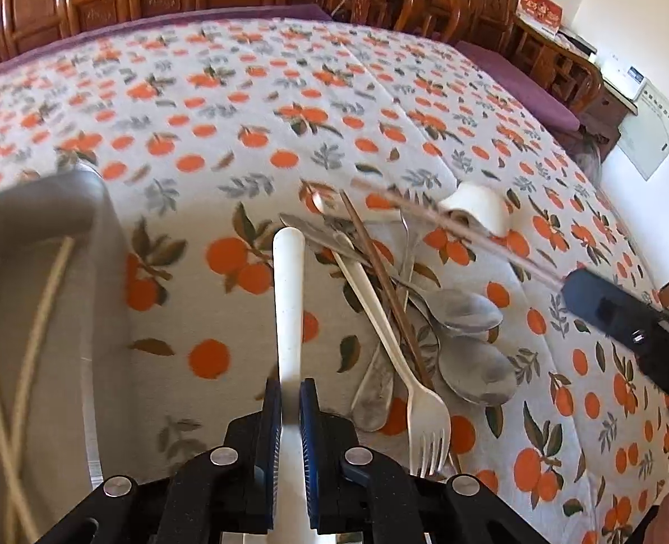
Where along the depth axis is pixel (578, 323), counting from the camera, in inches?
9.1
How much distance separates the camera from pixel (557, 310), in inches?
9.2
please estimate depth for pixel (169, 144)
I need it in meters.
0.243
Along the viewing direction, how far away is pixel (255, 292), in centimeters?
18.5
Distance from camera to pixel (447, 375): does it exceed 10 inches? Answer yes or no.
No.
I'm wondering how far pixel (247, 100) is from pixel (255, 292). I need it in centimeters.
21.5
